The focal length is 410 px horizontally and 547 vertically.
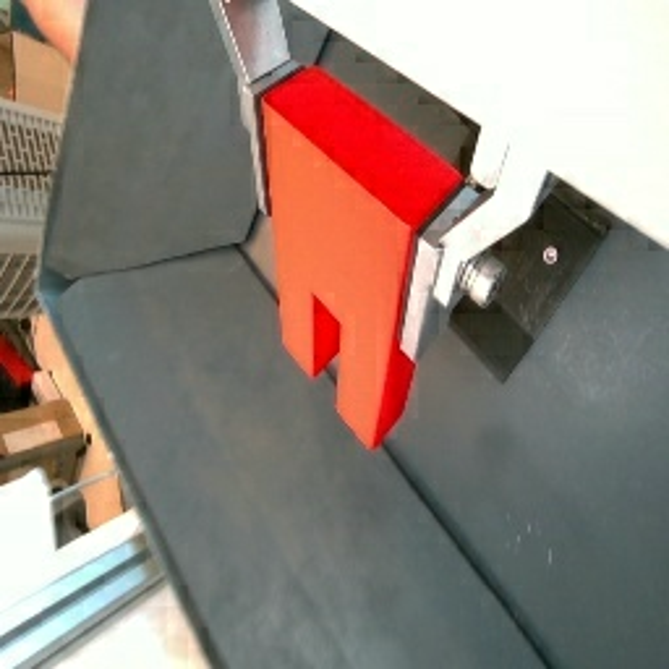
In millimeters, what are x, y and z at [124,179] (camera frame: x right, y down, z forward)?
(-226, -130, 451)

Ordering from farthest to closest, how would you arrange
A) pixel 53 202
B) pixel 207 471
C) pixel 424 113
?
1. pixel 53 202
2. pixel 207 471
3. pixel 424 113

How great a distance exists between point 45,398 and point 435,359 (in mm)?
2411

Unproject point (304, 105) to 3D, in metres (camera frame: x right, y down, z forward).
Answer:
(-0.007, -0.057, 0.135)

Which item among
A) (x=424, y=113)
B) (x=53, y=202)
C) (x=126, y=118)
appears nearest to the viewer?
(x=424, y=113)

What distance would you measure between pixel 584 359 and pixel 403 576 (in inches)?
7.86

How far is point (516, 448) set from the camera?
33.9cm

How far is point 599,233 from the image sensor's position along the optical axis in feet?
0.940

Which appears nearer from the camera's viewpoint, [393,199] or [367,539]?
[393,199]

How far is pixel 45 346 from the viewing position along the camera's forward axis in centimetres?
225.5

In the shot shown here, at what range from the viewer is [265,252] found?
0.477 m

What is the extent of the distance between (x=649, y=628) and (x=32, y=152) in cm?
202.6

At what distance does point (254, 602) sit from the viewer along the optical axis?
355 mm

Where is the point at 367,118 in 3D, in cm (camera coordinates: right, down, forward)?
(1.3, -5.2, 13.0)

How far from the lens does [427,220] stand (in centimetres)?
11.2

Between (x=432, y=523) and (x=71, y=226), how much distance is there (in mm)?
464

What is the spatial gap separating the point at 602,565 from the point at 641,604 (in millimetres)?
29

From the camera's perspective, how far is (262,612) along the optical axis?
352 mm

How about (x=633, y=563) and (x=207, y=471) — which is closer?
(x=633, y=563)

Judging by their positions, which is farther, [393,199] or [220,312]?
[220,312]

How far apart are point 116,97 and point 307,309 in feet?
1.199

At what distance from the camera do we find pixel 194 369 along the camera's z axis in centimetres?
43.9

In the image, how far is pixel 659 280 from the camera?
27.9 centimetres
